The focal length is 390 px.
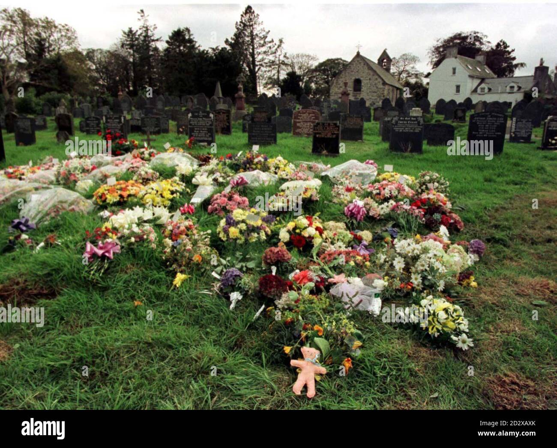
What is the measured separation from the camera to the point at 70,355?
2.86 meters

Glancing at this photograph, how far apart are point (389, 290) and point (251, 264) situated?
1.37 meters

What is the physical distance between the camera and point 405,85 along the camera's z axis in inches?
2078

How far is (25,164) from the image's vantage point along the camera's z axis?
364 inches

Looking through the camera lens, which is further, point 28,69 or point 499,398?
point 28,69

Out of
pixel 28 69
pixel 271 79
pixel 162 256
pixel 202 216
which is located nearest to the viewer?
pixel 162 256

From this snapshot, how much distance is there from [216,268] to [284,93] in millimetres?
37630

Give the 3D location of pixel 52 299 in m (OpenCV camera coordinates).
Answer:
(-2.08, 0.69, 3.56)

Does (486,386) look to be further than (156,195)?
No

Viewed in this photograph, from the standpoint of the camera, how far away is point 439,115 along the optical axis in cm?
2555

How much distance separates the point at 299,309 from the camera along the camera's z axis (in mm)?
3131

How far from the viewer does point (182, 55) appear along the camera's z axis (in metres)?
41.7

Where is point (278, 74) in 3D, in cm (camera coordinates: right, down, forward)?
(-3, -1848, 4788)

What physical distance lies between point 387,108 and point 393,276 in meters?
21.4

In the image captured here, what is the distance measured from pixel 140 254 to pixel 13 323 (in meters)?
1.21

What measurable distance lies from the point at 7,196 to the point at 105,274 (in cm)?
318

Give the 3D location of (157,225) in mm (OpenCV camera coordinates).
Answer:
(-1523, 16, 4859)

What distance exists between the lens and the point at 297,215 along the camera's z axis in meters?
5.29

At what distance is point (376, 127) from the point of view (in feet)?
59.6

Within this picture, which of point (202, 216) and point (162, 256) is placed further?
point (202, 216)

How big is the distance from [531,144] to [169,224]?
13.1m

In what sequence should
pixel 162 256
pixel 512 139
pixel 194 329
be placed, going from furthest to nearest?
pixel 512 139 → pixel 162 256 → pixel 194 329

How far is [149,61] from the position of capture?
45625 mm
